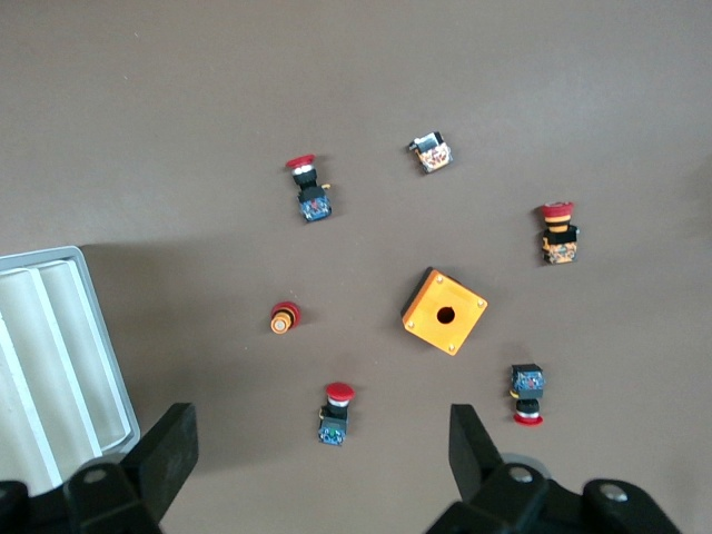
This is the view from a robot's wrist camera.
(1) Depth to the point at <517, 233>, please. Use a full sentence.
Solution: The point at <517, 233> lies at roughly 21.9 in from the camera.
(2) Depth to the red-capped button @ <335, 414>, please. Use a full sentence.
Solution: The red-capped button @ <335, 414> lies at roughly 22.9 in from the camera.
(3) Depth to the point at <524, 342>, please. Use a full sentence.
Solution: The point at <524, 342> lies at roughly 23.0 in from the camera.
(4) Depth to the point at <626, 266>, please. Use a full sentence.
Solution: The point at <626, 266> lies at roughly 22.2 in from the camera.
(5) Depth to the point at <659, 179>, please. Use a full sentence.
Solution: The point at <659, 179> lies at roughly 21.5 in from the camera.
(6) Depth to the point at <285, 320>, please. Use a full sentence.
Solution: The point at <285, 320> lies at roughly 21.0 in from the camera.
